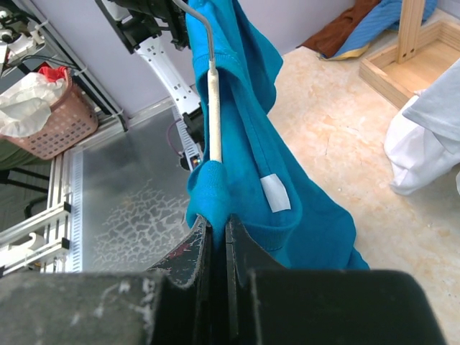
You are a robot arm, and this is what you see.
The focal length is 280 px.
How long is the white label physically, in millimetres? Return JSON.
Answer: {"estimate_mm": 22}
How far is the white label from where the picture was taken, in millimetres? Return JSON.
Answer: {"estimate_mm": 168}
